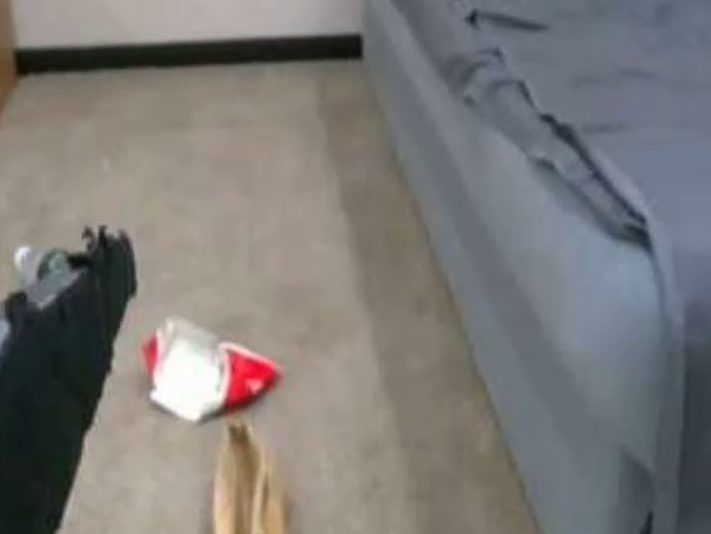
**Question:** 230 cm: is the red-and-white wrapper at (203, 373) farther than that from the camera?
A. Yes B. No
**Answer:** B

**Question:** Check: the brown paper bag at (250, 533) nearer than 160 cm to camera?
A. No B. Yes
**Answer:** B

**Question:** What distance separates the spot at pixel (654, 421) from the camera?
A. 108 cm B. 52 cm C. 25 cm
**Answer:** B

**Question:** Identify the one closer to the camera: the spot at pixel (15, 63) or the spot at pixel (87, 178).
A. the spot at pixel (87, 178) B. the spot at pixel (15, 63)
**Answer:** A

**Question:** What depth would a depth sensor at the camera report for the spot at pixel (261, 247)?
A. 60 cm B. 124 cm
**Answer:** B

